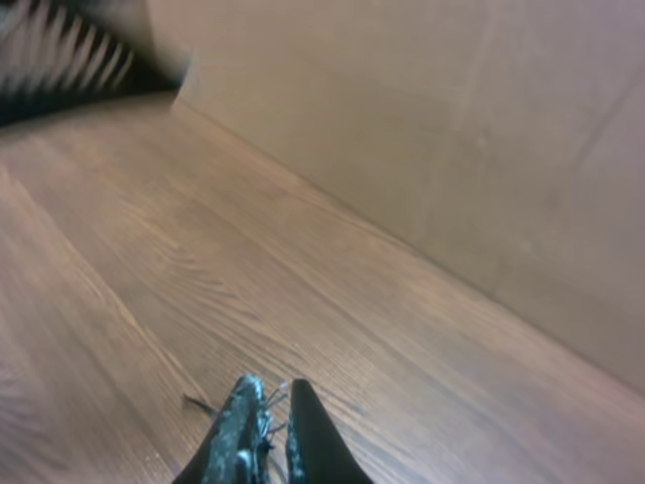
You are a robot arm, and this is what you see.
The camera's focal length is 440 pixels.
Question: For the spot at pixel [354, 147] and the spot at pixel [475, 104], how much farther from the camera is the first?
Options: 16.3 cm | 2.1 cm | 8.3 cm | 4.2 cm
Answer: 16.3 cm

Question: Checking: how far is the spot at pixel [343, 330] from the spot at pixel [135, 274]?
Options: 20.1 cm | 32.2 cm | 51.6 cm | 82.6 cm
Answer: 32.2 cm

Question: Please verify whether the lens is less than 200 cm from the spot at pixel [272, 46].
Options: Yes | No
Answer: Yes

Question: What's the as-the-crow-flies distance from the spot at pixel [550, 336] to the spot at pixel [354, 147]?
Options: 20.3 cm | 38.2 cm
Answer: 38.2 cm

